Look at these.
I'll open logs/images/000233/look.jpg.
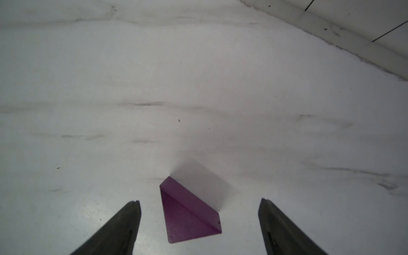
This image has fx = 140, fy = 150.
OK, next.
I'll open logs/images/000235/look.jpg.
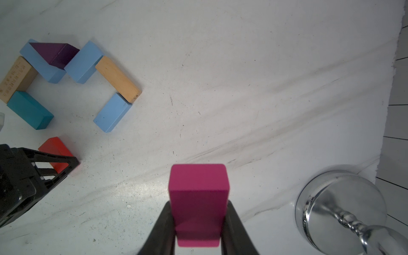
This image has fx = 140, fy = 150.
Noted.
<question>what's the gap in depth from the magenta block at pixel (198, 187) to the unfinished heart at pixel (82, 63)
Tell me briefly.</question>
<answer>6.4 inches behind.</answer>
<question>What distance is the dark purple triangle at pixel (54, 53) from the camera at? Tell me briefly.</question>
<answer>8.4 inches, roughly.</answer>
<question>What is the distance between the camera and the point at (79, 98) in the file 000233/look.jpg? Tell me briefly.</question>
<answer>6.0 inches or so.</answer>
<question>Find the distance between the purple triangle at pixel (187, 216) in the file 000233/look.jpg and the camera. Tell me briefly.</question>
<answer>It's roughly 4.3 inches from the lens.</answer>
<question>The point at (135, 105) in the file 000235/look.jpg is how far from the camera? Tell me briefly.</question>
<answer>Looks like 9.8 inches.</answer>
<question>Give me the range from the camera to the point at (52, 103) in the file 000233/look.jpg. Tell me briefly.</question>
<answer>About 6.0 inches.</answer>
